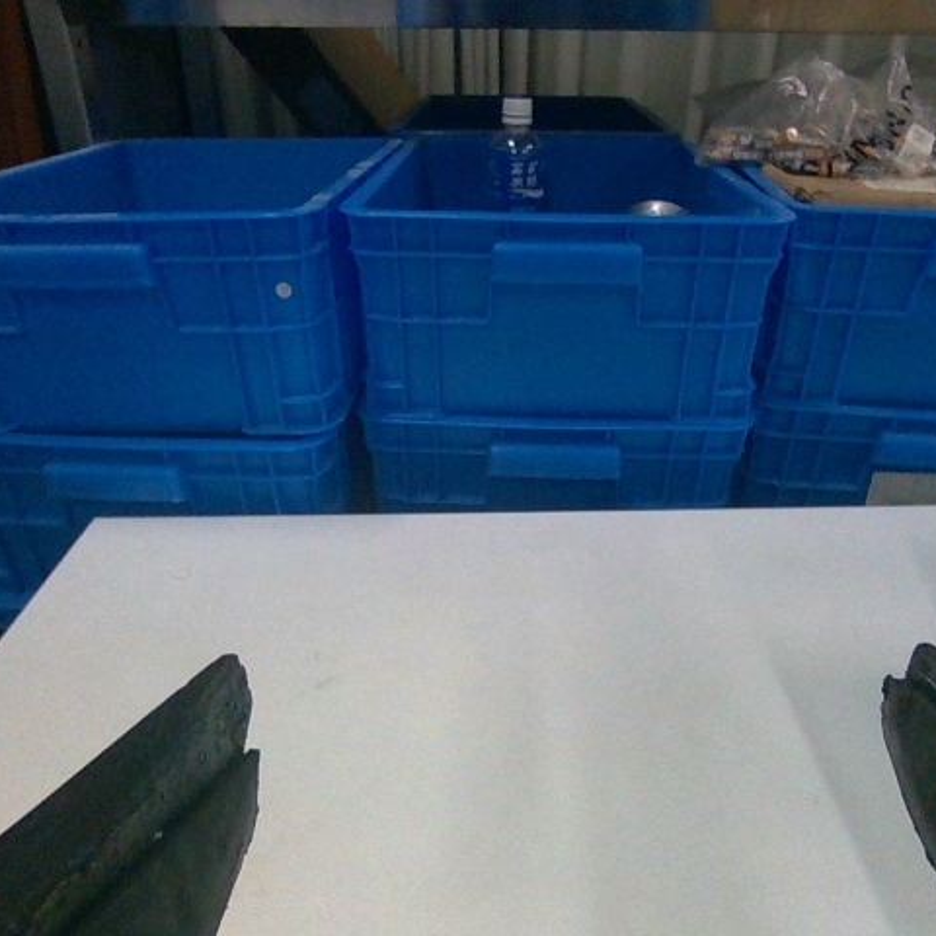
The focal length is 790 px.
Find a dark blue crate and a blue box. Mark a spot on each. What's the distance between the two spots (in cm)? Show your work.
Dark blue crate: at (901, 307), depth ≈ 60.6 cm
Blue box: at (580, 311), depth ≈ 57.2 cm
Gap in the image plane ≈ 25.1 cm
Depth gap = 60.6 - 57.2 = 3.4 cm
Total distance = √(gap in the image plane² + depth gap²) = √(25.1² + 3.4²) = 25.3 cm
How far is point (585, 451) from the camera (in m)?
0.615
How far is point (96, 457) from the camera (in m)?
0.579
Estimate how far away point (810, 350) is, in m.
0.630
